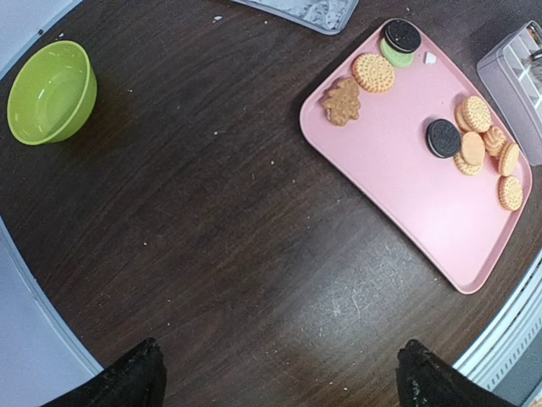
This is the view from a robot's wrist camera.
**Question:** If the robot's rightward approach in the camera view was meant to end in line with the black cookie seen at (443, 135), which error did it make, stopped short or overshot?
**Answer:** stopped short

**Question:** Moving sideways at a steady speed, the green bowl seen at (52, 101) would exit the picture slowest by heading which way, left or right?
**Answer:** right

**Question:** If you had to point to where the black cookie isn't, would you point right or left of centre?
**Answer:** left

